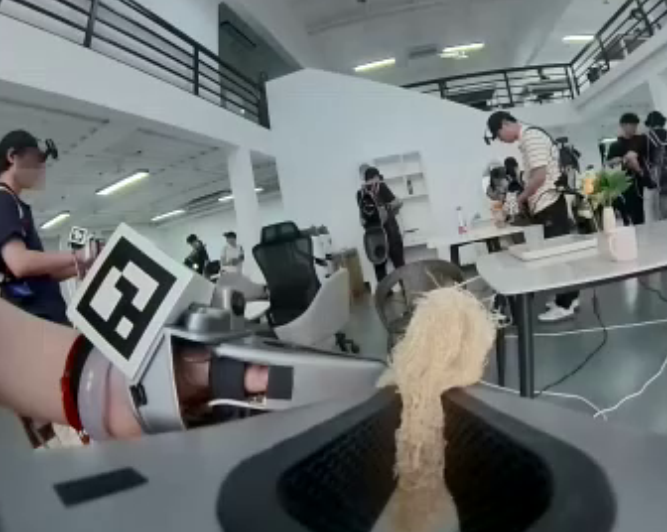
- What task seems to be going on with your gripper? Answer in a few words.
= Holding a bundle of pale, stringy fibres
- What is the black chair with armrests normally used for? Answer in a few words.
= Sitting on
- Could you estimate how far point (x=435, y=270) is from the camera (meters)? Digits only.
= 1.72
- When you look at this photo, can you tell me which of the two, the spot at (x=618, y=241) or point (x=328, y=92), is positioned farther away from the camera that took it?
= point (x=328, y=92)
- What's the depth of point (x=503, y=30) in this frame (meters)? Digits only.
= 4.47
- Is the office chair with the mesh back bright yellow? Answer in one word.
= No
